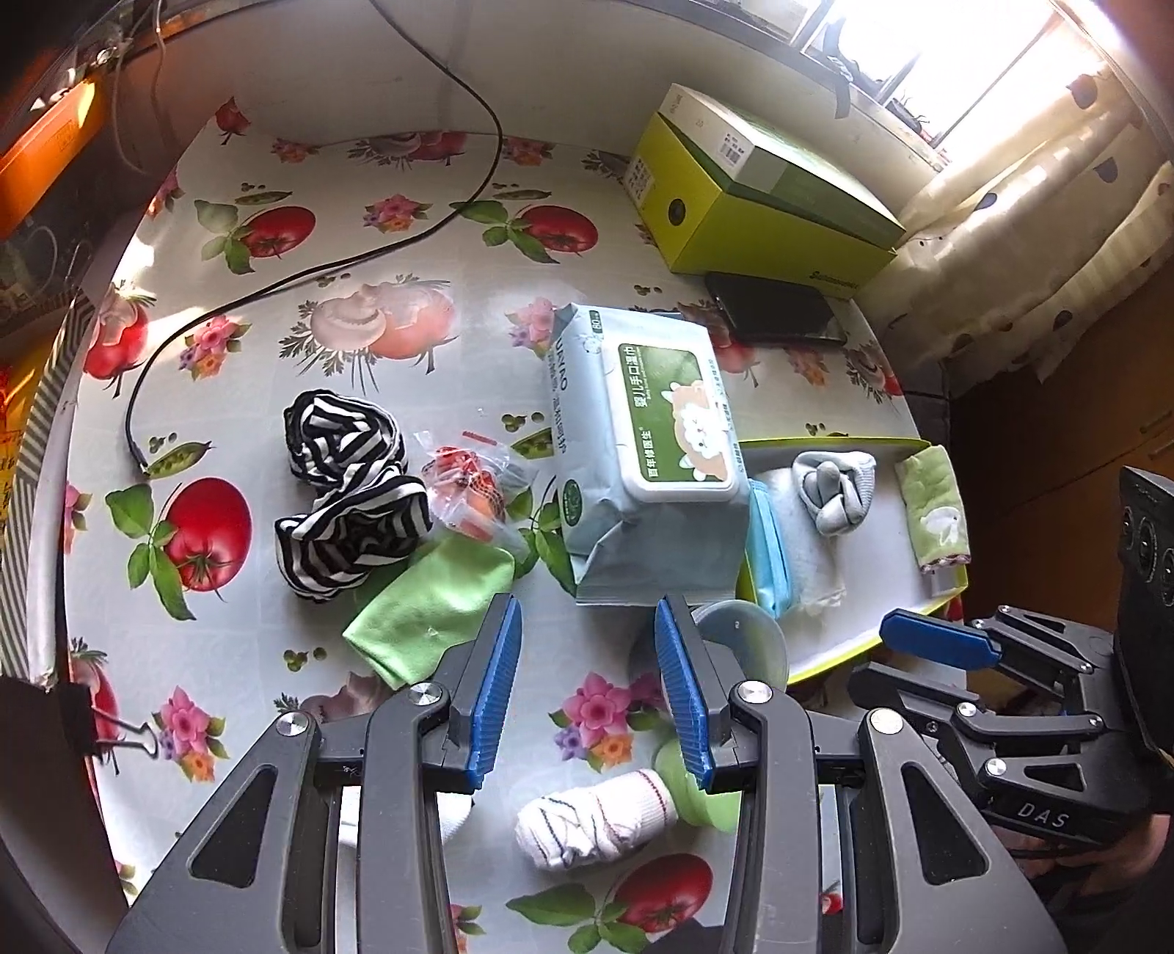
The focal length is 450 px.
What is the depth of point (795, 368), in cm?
36.9
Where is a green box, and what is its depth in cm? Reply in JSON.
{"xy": [703, 230], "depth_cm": 31.6}
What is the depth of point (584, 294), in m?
0.32
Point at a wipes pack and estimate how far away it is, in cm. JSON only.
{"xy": [654, 488], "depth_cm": 20.5}
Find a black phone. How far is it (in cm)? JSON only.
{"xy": [764, 310], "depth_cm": 37.0}
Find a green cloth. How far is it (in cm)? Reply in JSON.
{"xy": [434, 604], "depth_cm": 20.5}
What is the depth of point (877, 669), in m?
0.13
